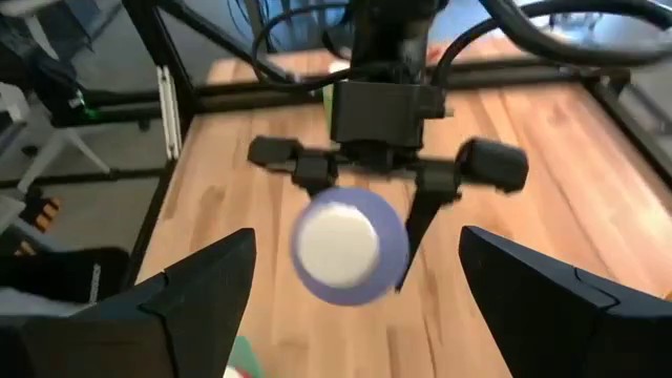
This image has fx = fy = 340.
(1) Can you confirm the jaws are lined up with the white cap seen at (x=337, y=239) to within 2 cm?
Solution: yes
